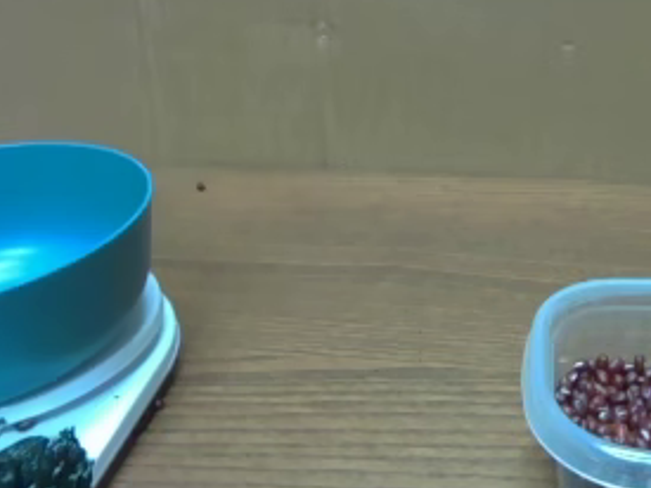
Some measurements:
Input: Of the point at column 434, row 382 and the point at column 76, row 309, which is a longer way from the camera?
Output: The point at column 434, row 382 lies farther out.
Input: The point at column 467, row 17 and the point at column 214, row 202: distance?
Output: Roughly 240 millimetres in a straight line.
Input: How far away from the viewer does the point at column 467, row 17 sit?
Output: About 563 millimetres from the camera.
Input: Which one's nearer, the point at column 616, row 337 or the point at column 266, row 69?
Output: The point at column 616, row 337 is closer.
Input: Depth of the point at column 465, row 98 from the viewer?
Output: Looks like 593 millimetres.
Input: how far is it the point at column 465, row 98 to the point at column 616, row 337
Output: That's roughly 305 millimetres.
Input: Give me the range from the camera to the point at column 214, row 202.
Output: Roughly 615 millimetres.
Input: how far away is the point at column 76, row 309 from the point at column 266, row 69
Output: About 332 millimetres.
